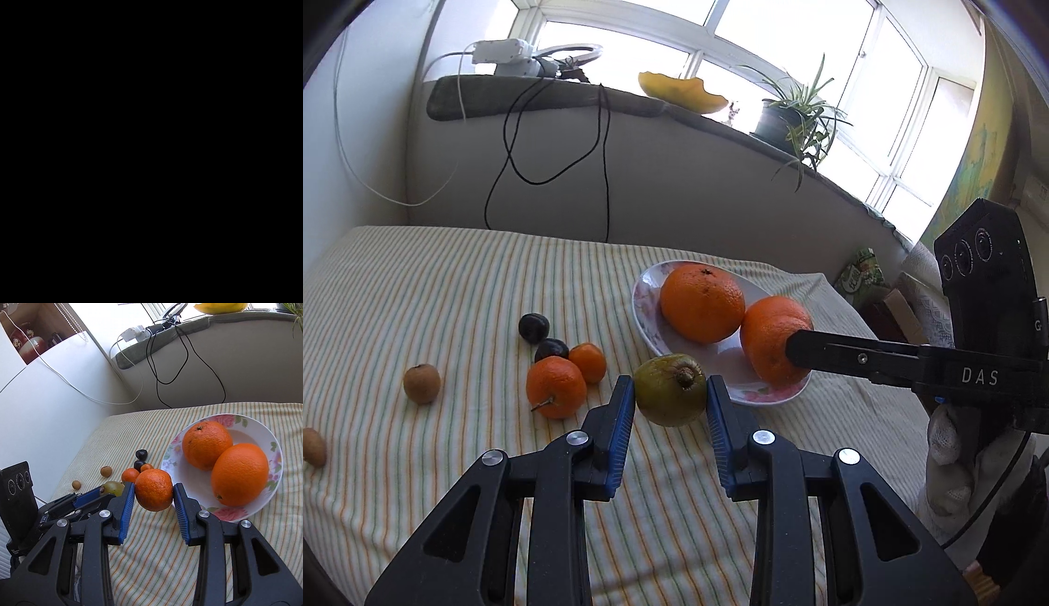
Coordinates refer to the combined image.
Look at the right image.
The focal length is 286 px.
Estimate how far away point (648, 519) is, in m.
0.130
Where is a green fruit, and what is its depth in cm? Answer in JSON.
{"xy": [664, 397], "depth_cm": 11.1}
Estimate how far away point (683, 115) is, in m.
0.419
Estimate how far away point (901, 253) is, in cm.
86.3
